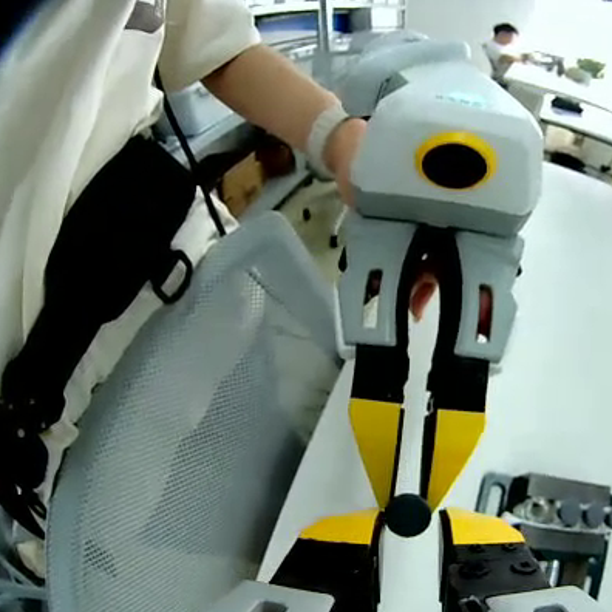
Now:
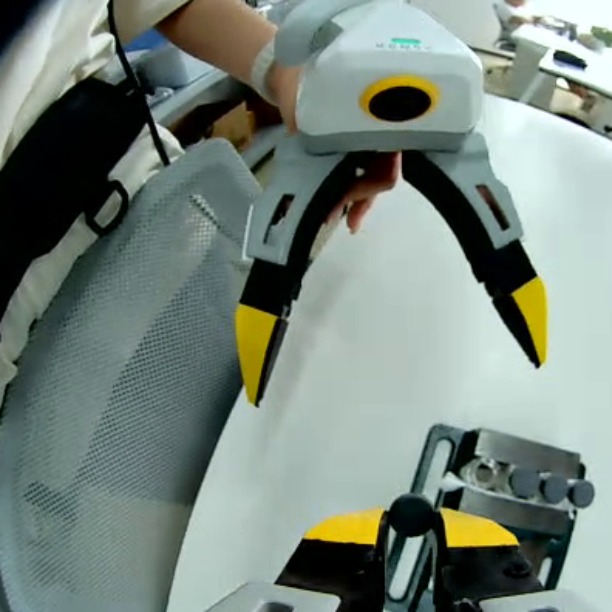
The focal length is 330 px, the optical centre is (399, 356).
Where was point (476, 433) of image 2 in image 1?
[526, 478]
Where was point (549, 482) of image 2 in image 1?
[589, 512]
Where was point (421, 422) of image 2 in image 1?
[474, 471]
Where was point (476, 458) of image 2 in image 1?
[529, 498]
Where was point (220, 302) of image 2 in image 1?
[276, 368]
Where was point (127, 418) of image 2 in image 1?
[192, 480]
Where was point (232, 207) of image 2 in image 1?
[286, 278]
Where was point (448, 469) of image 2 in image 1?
[502, 508]
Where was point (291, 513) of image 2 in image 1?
hidden
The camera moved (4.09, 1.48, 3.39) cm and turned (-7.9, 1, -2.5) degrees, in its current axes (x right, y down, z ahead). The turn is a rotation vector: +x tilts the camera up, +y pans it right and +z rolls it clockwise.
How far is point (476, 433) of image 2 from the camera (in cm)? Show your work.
In image 1: (526, 478)
Lens distortion: too large to triangulate
Estimated depth ≈ 21.6 cm
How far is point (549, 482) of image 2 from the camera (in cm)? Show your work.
In image 1: (589, 512)
Lens distortion: too large to triangulate
Estimated depth ≈ 17.7 cm
